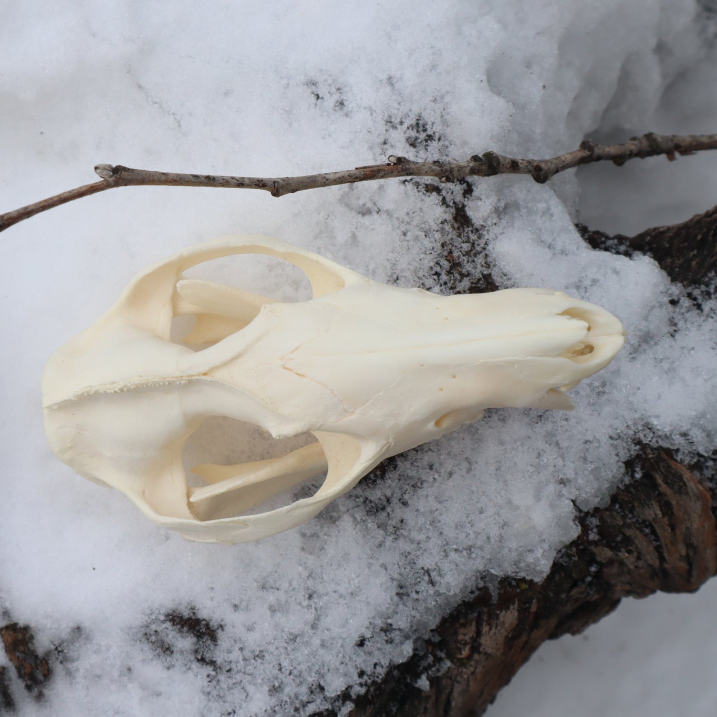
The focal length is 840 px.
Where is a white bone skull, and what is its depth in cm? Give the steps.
Position in the image: (300, 382)
Edges: (46, 416), (623, 334)
Size in the image = sqrt((623 - 46)^2 + (416 - 334)^2) = 583 px
Real size: about 11.8 cm
Distance from the camera = focal length * real size / size in the image = 840 * 11.8 / 583 = 17.0 cm
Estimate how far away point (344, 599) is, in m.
0.199
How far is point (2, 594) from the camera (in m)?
0.199
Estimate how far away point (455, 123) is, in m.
0.211
